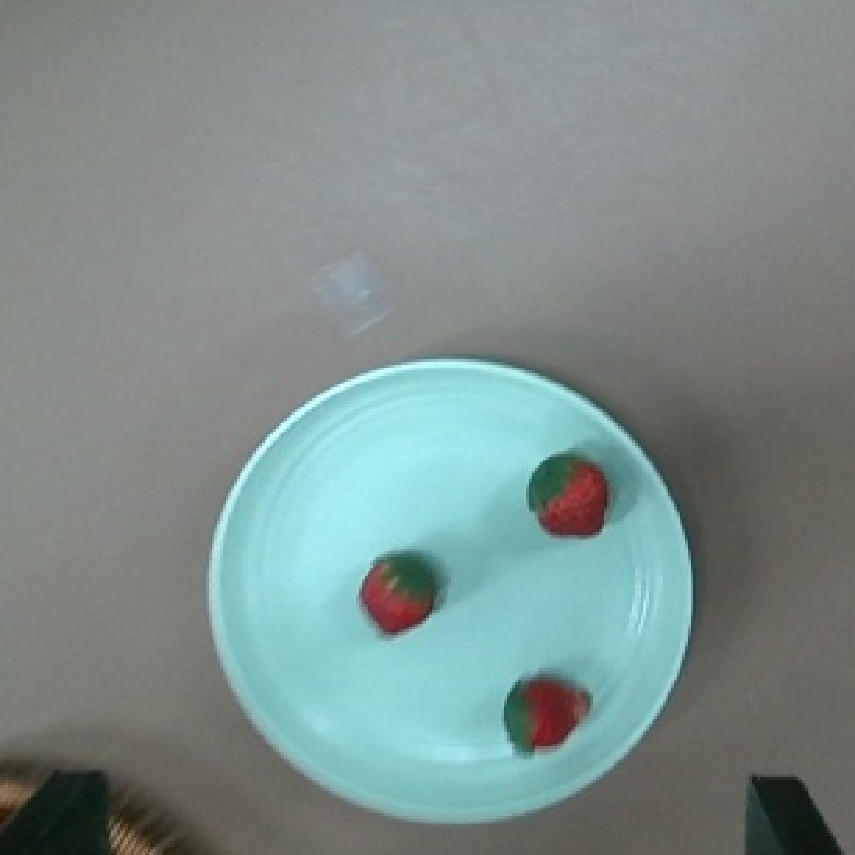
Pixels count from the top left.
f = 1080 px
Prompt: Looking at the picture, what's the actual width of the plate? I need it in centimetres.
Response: 19.8

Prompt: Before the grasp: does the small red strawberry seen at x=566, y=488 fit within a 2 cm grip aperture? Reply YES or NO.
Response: NO

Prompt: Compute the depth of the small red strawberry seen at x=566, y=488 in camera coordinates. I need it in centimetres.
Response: 42.2

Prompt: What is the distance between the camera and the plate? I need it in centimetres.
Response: 45.3

